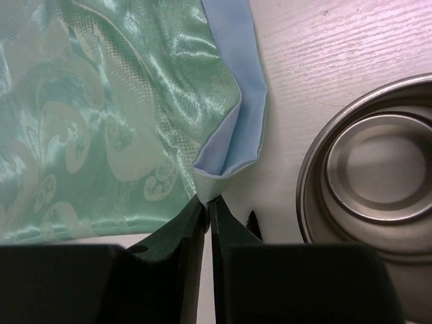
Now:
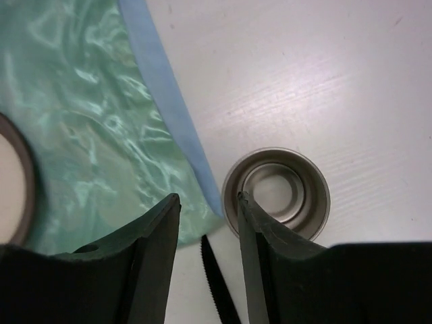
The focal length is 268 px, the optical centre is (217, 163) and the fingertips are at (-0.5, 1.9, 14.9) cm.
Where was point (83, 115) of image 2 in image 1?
[89, 9]
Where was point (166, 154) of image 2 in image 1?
[207, 79]
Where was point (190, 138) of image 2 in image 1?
[245, 53]
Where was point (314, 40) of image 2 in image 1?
out of view
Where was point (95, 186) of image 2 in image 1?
[109, 118]
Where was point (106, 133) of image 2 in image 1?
[120, 39]
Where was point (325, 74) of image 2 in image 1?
out of view
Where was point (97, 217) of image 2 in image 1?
[105, 161]
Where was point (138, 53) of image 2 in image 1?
out of view
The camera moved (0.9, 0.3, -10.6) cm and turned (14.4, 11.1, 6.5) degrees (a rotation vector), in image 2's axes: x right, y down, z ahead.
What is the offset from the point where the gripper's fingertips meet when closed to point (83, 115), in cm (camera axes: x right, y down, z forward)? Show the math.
Match in image 1: (89, 9)
Lens distortion: small
Without the rotation = (89, 9) rotated by (-14.4, -11.1, -6.5) degrees = (22, 94)
Shift in x = 22 - 83 = -61 px
Pixels from centre = 22 - 217 = -195 px
Depth = (focal length * move right - pixels from centre * move ahead) / shift = (268 * 0.9 - (-195) * (-10.6)) / (-61) = (241.2 - 2067) / (-61) = -1825.8 / (-61) = 29.9 cm
Right of the camera ≈ -15.1 cm
Down from the camera ≈ -5.5 cm
Offset = (right, down, depth) - fingertips = (-15.1, -5.5, 29.9) - (-0.5, 1.9, 14.9) = (-14.6, -7.4, 15.0) cm
Would closing now pinch that exact spot? no
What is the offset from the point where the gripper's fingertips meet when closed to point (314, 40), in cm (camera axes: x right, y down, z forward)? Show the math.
Match in image 1: out of view, so can't triangulate
Estimated depth ≈ 27.8 cm
Right of the camera ≈ 10.2 cm
Down from the camera ≈ -12.9 cm
Offset = (right, down, depth) - fingertips = (10.2, -12.9, 27.8) - (-0.5, 1.9, 14.9) = (10.7, -14.8, 12.9) cm
Would closing now pinch that exact spot? no
